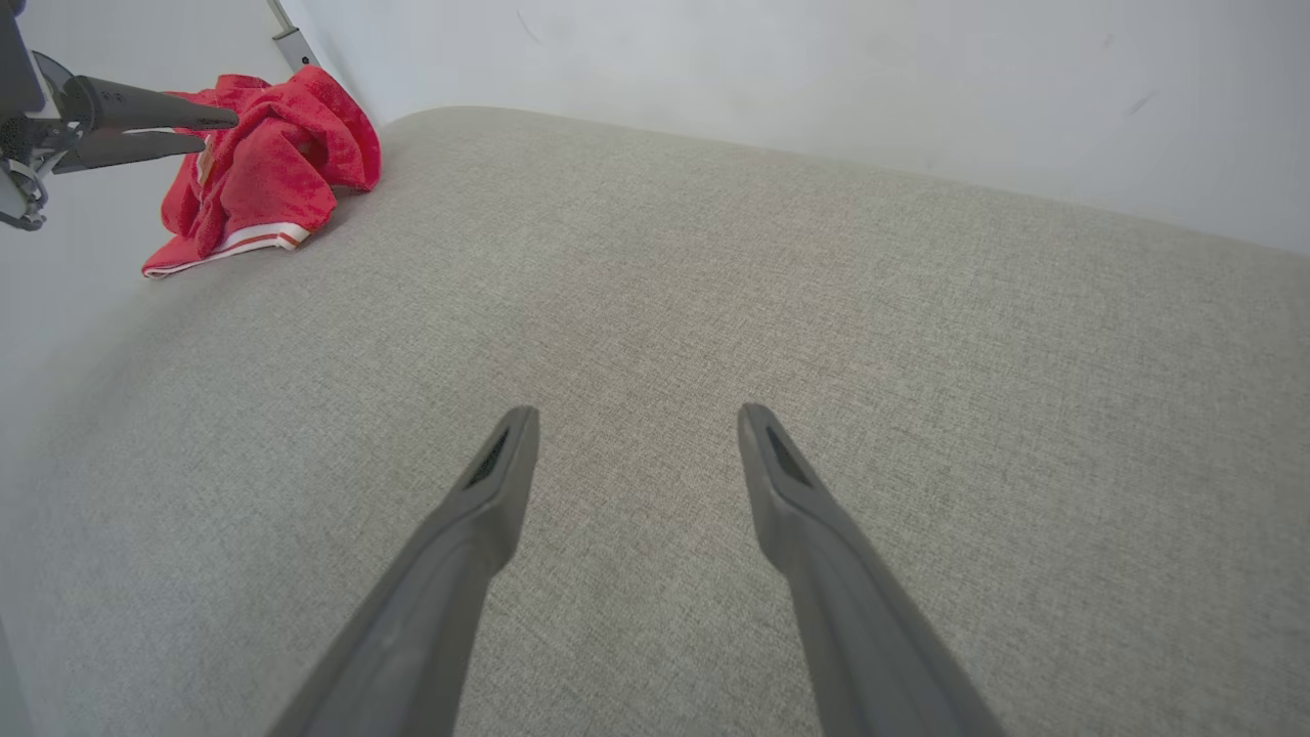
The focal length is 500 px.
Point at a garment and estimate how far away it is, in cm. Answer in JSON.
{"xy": [252, 198], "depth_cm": 31.2}
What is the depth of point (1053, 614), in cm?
12.5
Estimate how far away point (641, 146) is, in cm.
33.8
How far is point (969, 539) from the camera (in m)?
0.14
